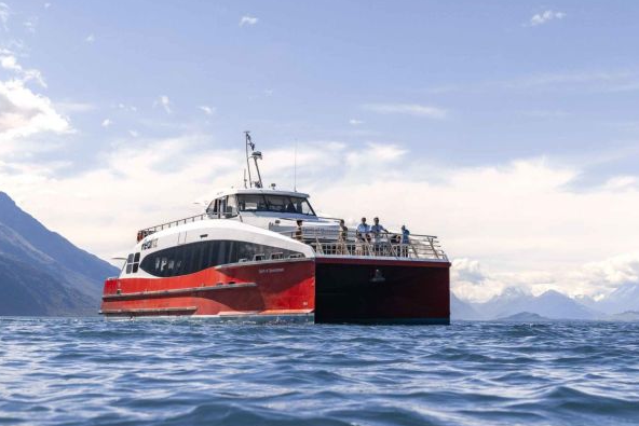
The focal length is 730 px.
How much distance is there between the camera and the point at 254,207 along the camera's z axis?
31828 millimetres

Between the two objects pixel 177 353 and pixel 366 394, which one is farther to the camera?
pixel 177 353

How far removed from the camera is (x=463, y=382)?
31.3 ft

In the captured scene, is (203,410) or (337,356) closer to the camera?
(203,410)

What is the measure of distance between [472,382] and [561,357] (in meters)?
4.40

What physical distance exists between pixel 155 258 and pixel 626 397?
94.0 ft

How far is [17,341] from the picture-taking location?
17.0 m

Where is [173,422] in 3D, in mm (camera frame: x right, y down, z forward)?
(-1306, 1871, 6537)

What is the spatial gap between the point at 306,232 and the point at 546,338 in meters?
10.3

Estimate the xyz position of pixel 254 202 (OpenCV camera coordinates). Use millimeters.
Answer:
(-2845, -465, 31908)

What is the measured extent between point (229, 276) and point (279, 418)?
21865 millimetres

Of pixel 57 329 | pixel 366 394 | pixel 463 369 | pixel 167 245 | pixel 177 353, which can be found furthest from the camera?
pixel 167 245

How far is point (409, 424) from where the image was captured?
661 centimetres

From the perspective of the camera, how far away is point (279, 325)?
24896mm

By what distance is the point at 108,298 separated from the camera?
3976 centimetres

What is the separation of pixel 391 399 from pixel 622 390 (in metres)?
3.07

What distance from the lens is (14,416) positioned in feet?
23.0

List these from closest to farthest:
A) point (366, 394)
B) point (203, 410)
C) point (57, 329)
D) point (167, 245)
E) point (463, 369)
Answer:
1. point (203, 410)
2. point (366, 394)
3. point (463, 369)
4. point (57, 329)
5. point (167, 245)

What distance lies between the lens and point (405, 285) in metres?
26.6

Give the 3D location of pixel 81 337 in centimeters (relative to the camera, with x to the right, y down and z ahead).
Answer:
(-600, 313, 1852)

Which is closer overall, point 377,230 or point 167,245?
point 377,230

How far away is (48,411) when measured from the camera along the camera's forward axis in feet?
23.8

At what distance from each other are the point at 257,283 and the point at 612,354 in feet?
49.0
